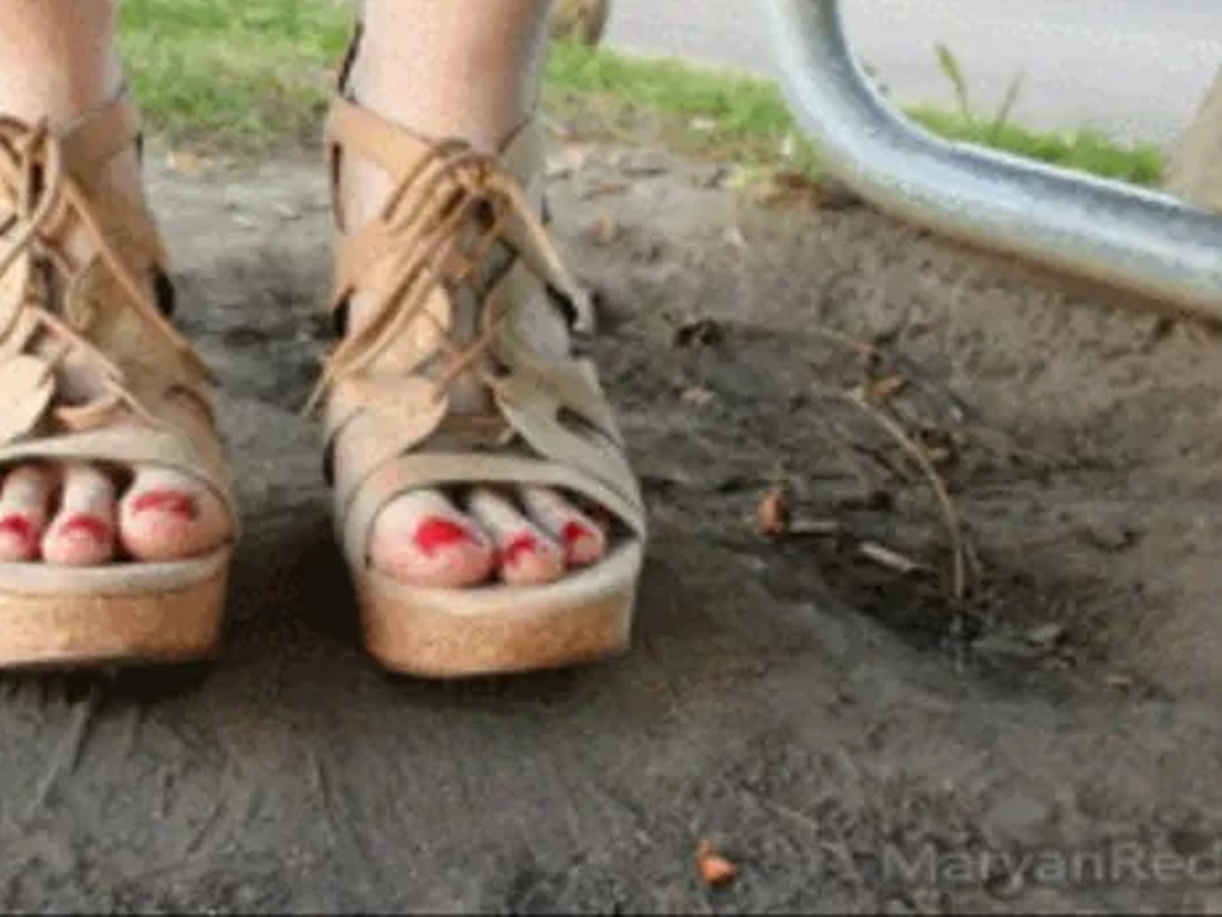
(1) How much distance separates the camera from the tan wedge sandal located at x=449, y=446?
Solution: About 0.878 m
(2) Verify: the surface at x=489, y=481 has smaller depth from the camera than the surface at x=852, y=345.
Solution: Yep
(3) Work out how far the surface at x=237, y=719 is from the camera's viewpoint.
Solution: About 0.831 m
(4) How far back from the lens is the surface at x=467, y=632?
Solution: About 0.827 m
